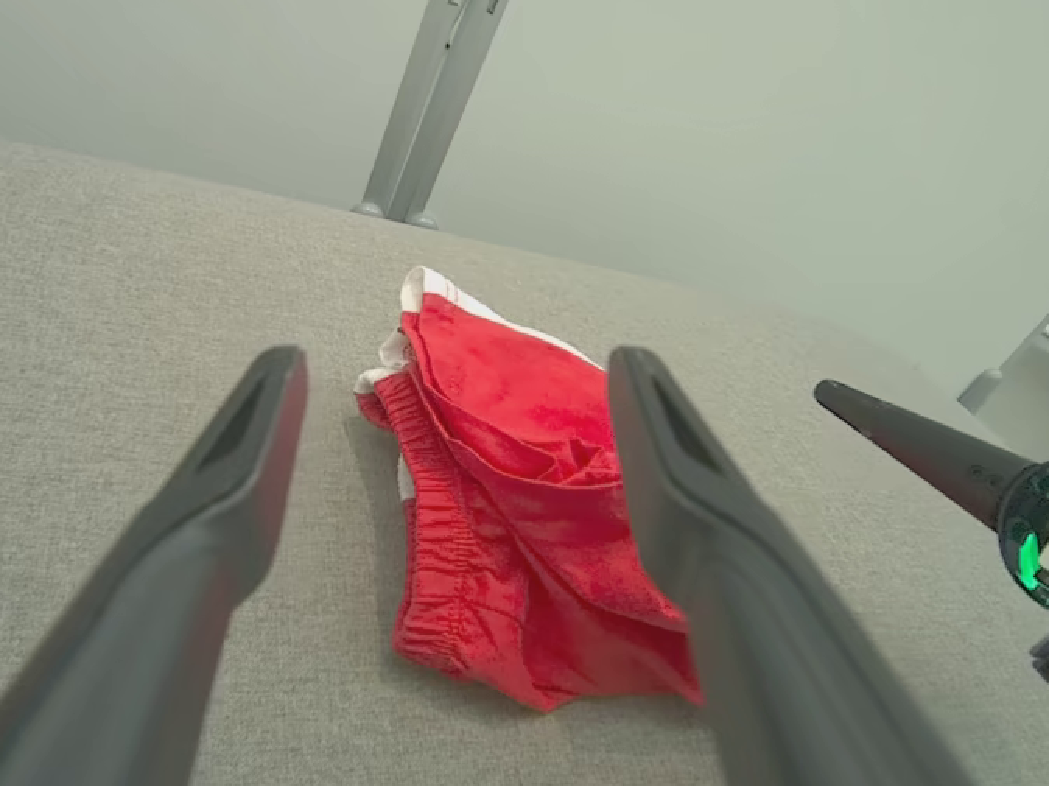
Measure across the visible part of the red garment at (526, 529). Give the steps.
True size ≈ 14.8 cm
Opposite edges: (496, 315), (552, 708)
Size in the image = sqrt((552 - 496)^2 + (708 - 315)^2) = 397 px
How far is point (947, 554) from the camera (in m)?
0.414
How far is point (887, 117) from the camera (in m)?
0.880
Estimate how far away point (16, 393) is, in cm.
27.9
